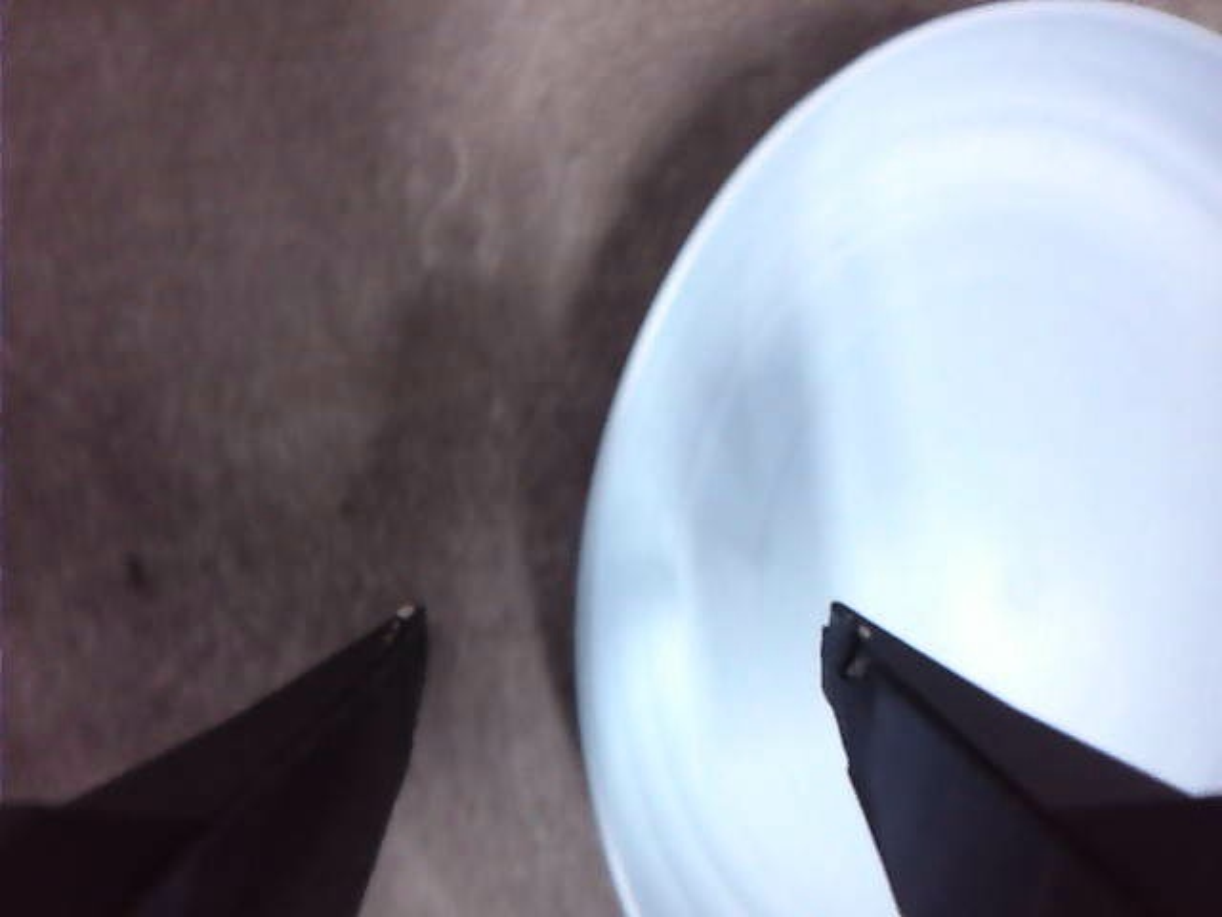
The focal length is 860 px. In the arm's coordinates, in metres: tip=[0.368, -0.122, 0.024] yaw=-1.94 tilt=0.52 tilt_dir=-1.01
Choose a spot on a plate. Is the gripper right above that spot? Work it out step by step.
Plate: at (917, 438)
Where the gripper would land: (609, 628)
Gap right in the picture ≈ 0.060 m
Gap up in the picture ≈ 0.033 m
Picture right, in the arm's axes = (cos(yaw), sin(yaw)) = (cos(-1.94), sin(-1.94)) = (-0.361, -0.933)
Picture up, in the arm's axes = (-sin(yaw), cos(yaw)) = (0.933, -0.361)
Move = gap right * picture right + gap up * picture up = 0.060 * (-0.361, -0.933) + 0.033 * (0.933, -0.361) = (0.009, -0.068) m
Target = tip + move = (0.368, -0.122) + (0.009, -0.068) = (0.377, -0.190) m
Distance to move = sqrt(0.009^2 + (-0.068)^2) = 0.069 m
Lined up (within 0.02 m)? 0.069 >= 0.02, so no
